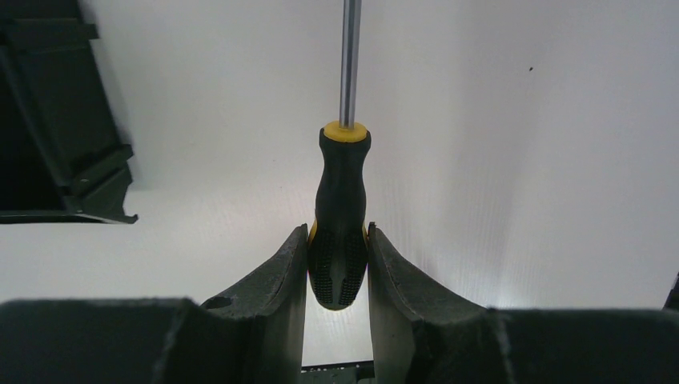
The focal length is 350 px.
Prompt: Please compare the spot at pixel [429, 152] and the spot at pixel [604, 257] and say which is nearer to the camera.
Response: the spot at pixel [429, 152]

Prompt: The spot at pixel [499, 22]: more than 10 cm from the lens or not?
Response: yes

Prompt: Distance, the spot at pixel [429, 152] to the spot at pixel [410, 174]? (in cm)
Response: 2.5 cm

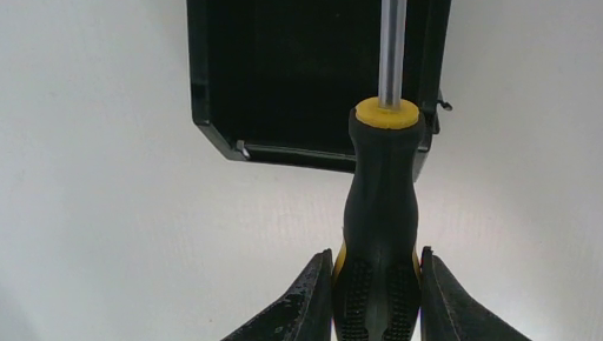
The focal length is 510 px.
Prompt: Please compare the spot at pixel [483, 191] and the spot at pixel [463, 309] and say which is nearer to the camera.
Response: the spot at pixel [463, 309]

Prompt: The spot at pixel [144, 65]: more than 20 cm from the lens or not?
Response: yes

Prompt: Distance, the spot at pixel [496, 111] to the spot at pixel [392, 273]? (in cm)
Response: 21.8 cm

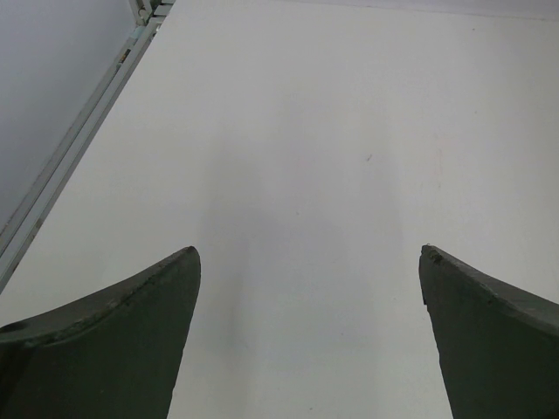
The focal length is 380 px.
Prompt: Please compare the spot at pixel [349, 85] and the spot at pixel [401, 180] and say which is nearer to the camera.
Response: the spot at pixel [401, 180]

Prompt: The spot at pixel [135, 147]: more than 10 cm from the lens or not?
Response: yes

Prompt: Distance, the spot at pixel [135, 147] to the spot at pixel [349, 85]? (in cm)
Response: 20.5 cm

